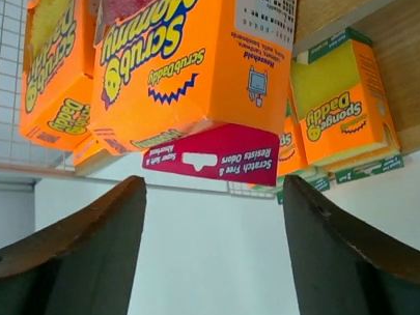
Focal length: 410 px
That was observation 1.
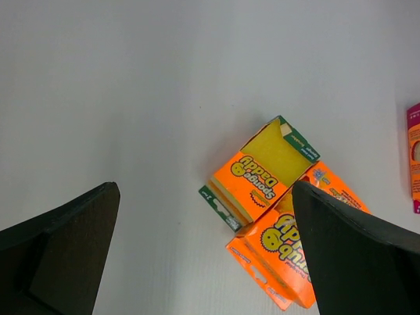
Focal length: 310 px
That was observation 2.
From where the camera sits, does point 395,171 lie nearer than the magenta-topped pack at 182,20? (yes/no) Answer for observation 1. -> no
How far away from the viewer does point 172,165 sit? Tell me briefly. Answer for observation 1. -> The range from the camera to point 172,165 is 19.6 cm.
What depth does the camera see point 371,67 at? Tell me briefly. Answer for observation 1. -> Seen from the camera, point 371,67 lies at a depth of 36.4 cm.
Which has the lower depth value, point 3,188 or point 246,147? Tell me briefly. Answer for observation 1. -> Comparing point 3,188 with point 246,147, the nearer to the camera is point 246,147.
